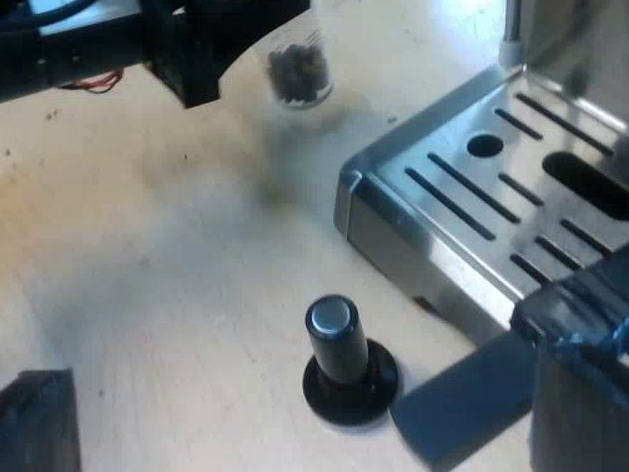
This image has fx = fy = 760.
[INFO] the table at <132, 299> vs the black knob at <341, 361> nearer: The black knob.
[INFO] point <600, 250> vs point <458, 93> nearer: Point <600, 250>.
